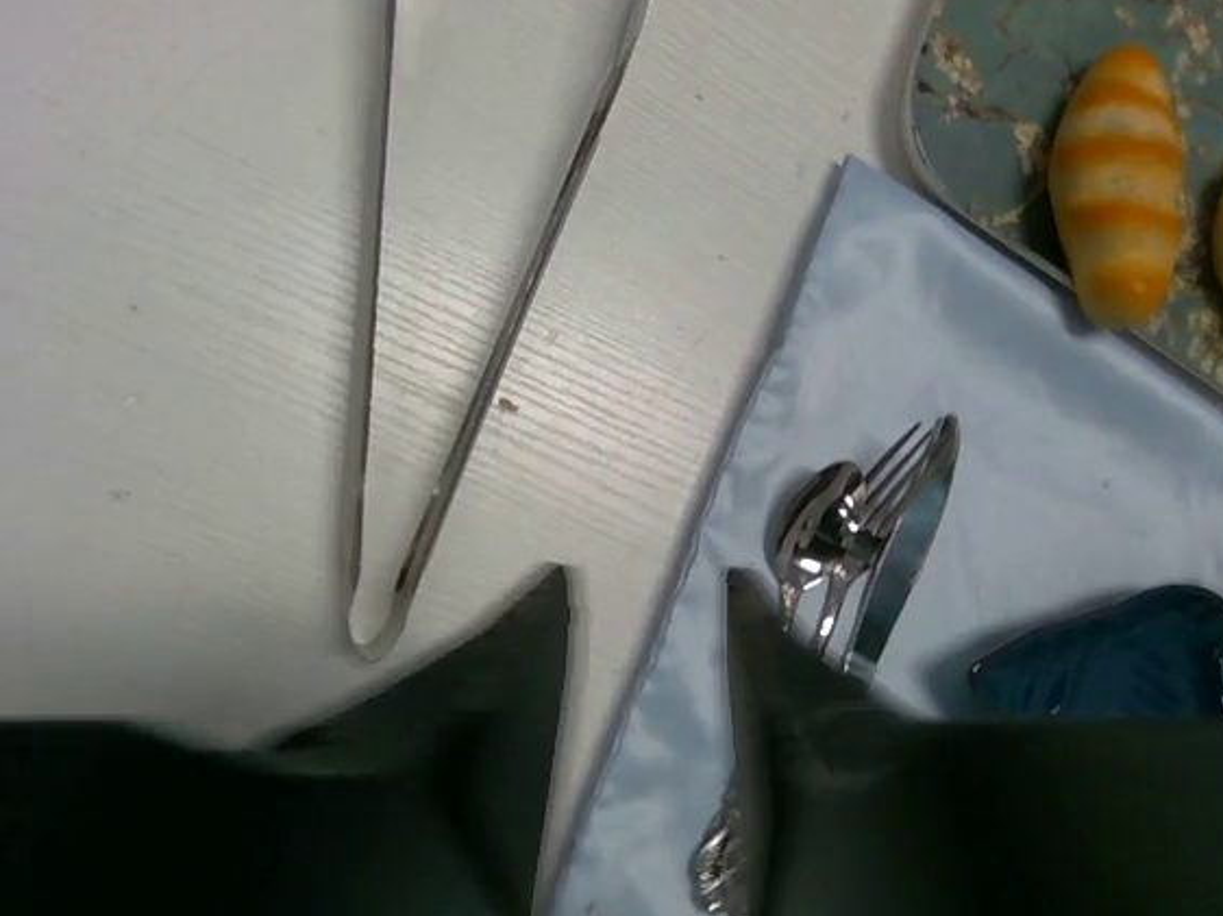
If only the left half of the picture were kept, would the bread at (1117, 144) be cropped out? yes
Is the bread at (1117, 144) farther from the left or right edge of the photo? left
